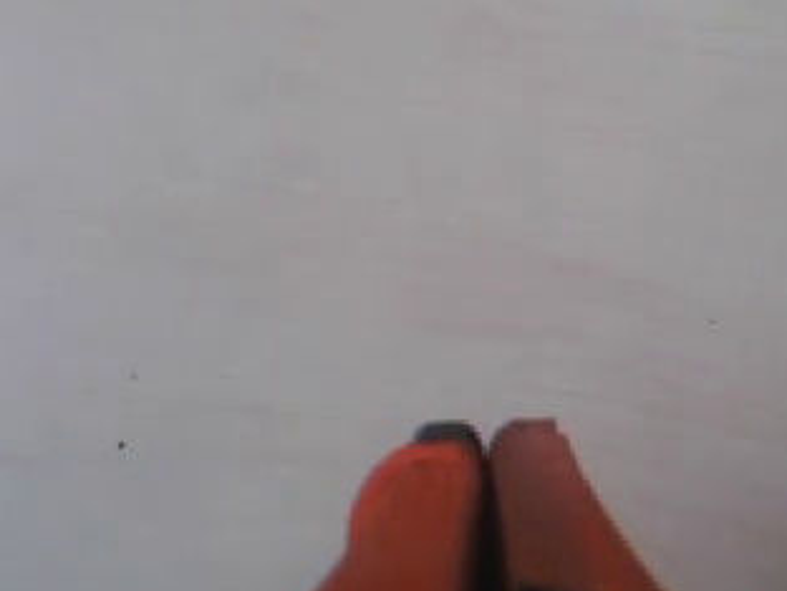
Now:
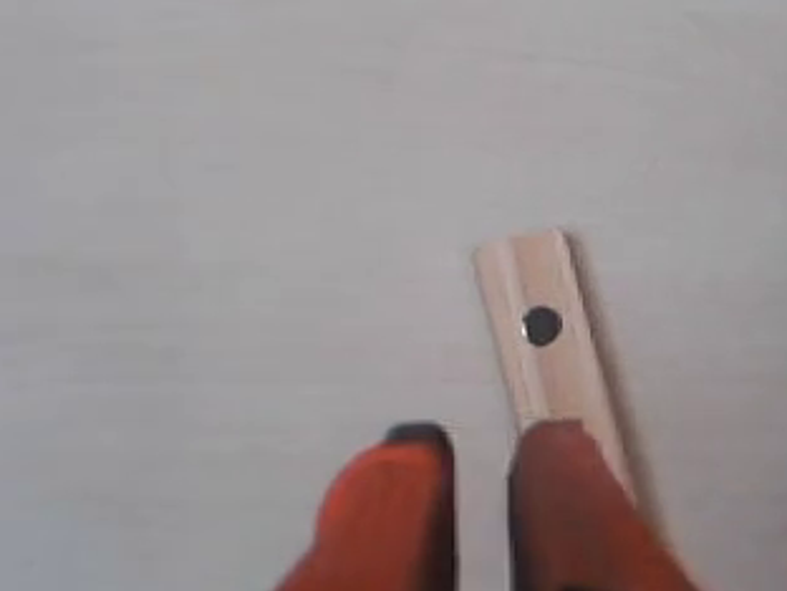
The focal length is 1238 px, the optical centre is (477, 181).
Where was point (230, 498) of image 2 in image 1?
[718, 558]
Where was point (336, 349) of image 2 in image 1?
out of view
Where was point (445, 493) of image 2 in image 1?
on the gripper
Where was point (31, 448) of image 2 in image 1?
hidden
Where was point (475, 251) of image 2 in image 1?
out of view
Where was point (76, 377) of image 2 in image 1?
[583, 394]
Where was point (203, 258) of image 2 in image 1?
[722, 297]
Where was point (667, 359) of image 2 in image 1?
out of view
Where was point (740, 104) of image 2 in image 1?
out of view
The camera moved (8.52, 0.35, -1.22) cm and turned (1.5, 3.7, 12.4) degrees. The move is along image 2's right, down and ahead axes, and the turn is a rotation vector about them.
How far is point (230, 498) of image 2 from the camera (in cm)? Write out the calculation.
In image 1: (718, 558)
Lens distortion: small
Corrected for the turn = (718, 558) rotated by (-1.5, -3.7, -12.4) degrees = (716, 537)
Shift in x = 716 - 230 = 486 px
Pixels from centre = 716 - 477 = 239 px
Depth = (focal length · move right - pixels from centre · move ahead) / shift = (1238 · 8.52 - 239 · (-1.22)) / 486 = (10547.76 - (-291.58)) / 486 = 10839.34 / 486 = 22.3 cm
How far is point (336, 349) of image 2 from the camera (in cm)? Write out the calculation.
In image 1: out of view, so can't triangulate
Depth by eye ≈ 23.4 cm
